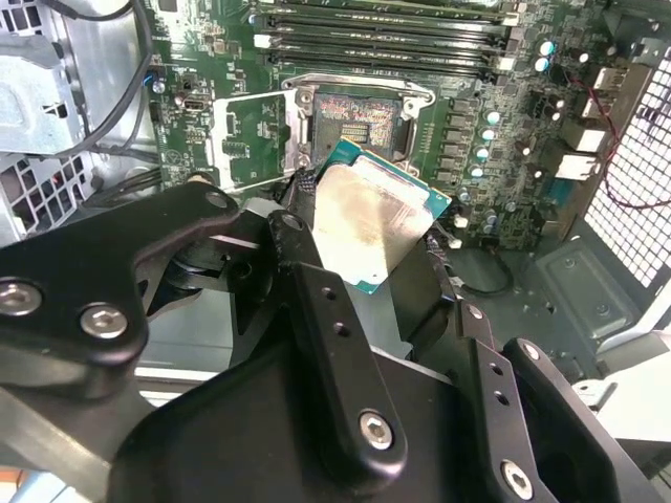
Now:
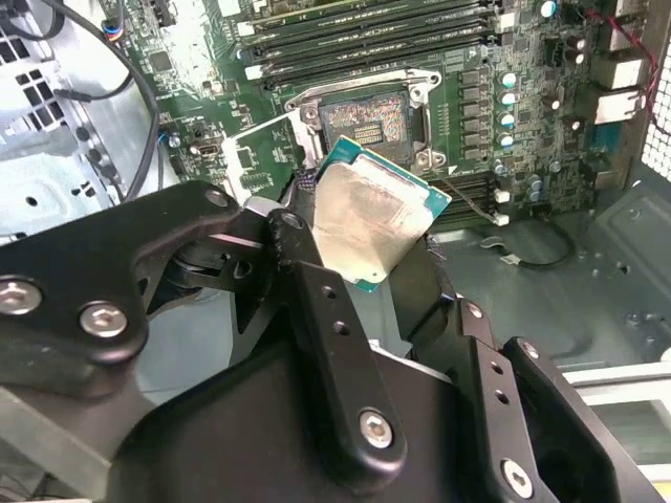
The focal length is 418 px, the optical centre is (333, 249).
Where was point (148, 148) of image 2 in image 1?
[131, 87]
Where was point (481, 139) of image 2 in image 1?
[455, 165]
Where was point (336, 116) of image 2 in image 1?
[329, 107]
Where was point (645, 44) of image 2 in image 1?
[612, 119]
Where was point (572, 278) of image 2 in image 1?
[506, 309]
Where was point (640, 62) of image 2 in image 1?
[603, 133]
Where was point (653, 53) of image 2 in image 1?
[617, 129]
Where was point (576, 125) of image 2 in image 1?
[538, 174]
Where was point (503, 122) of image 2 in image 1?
[478, 154]
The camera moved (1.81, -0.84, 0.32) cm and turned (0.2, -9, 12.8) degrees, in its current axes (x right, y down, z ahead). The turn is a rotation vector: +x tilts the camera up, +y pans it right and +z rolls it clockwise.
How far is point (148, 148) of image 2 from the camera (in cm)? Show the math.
Same point in image 1: (131, 87)
Lens distortion: small
Corrected for the turn = (131, 87) rotated by (-0.2, 9, -12.8) degrees = (179, 138)
Shift in x = 179 - 148 = 31 px
Pixels from centre = 179 - 333 = -154 px
Depth = (focal length × move right - pixels from centre × move ahead) / shift = (418 × 1.81 - (-154) × 0.32) / 31 = (756.58 - (-49.28)) / 31 = 805.86 / 31 = 26.0 cm
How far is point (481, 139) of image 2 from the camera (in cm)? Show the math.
Same point in image 1: (455, 165)
Lens distortion: small
Corrected for the turn = (455, 165) rotated by (-0.2, 9, -12.8) degrees = (506, 128)
Shift in x = 506 - 481 = 25 px
Pixels from centre = 506 - 333 = 173 px
Depth = (focal length × move right - pixels from centre × move ahead) / shift = (418 × 1.81 - 173 × 0.32) / 25 = (756.58 - 55.36) / 25 = 701.22 / 25 = 28.0 cm
